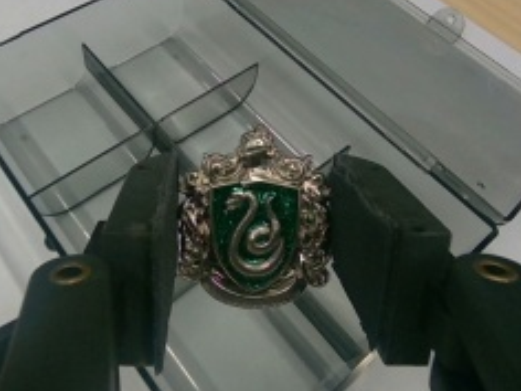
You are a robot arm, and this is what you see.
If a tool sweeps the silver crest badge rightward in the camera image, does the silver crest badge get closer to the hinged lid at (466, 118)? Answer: yes
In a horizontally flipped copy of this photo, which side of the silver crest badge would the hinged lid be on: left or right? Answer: left
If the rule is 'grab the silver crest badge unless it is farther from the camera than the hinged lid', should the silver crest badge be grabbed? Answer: yes
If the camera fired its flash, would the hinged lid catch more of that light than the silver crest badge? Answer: no
